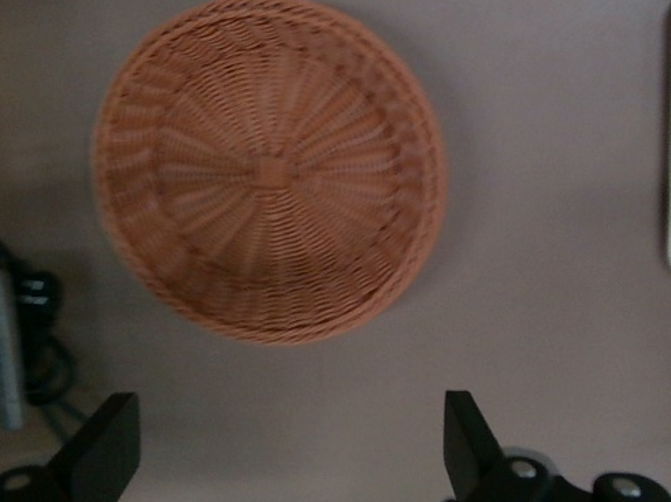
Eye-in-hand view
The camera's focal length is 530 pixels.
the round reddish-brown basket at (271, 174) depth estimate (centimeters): 48
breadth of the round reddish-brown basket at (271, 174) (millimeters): 291
